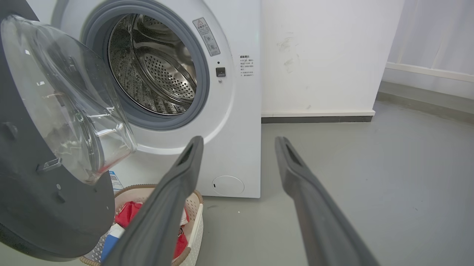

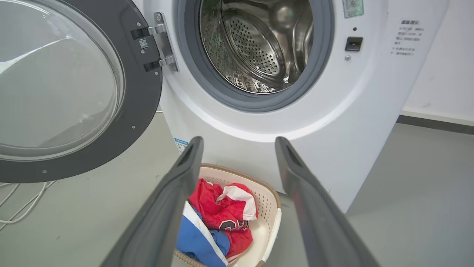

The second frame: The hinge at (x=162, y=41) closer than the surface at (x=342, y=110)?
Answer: No
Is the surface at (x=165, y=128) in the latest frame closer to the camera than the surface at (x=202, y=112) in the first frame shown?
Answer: No
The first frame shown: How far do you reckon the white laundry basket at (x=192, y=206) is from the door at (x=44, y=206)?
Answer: 44.3 cm
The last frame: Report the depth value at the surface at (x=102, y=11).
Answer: 33.7 cm
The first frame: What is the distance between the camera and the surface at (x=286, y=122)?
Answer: 114.3 cm
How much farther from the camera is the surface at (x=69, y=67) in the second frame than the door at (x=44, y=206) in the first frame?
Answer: 15.9 cm
